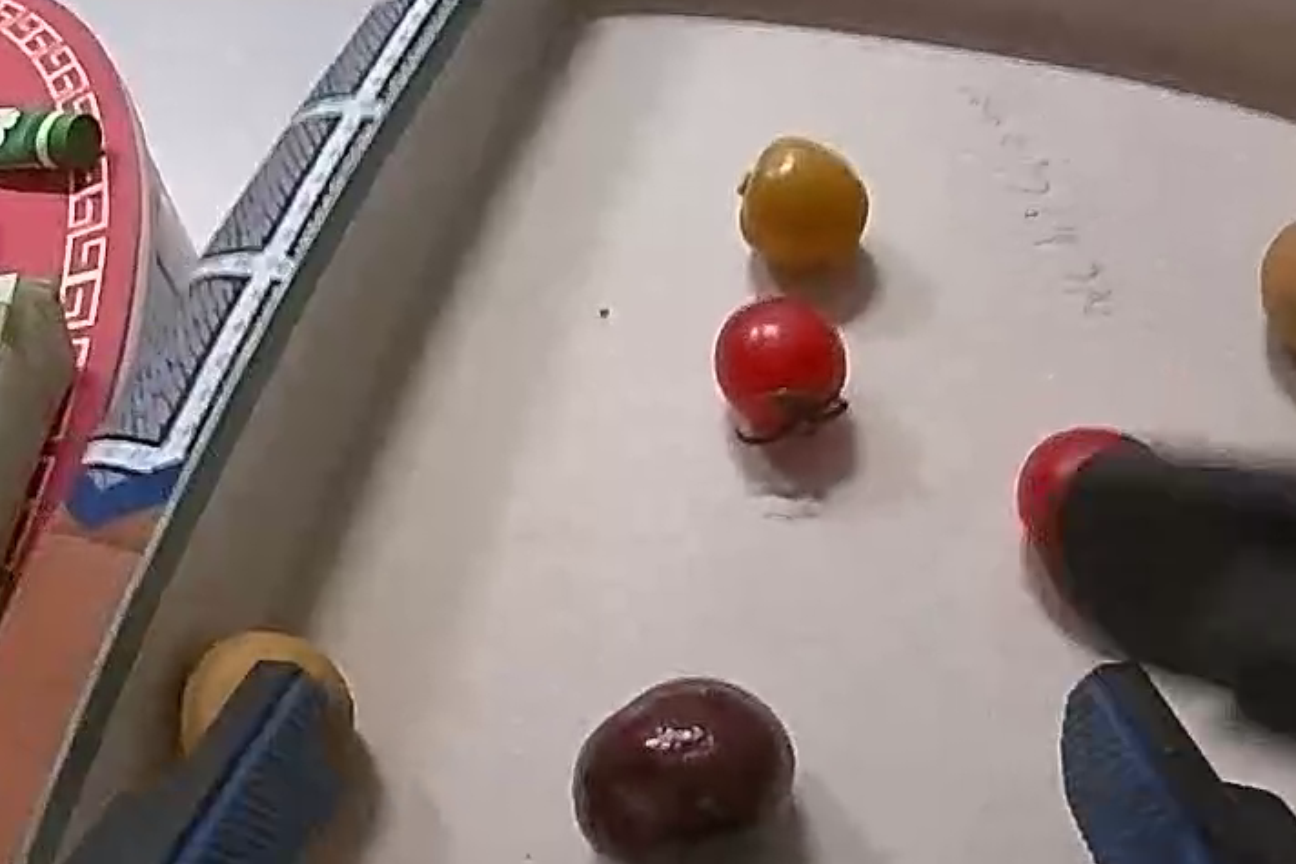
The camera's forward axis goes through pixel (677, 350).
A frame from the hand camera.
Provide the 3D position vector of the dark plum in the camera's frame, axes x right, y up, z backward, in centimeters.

(-0.2, -4.5, -12.6)

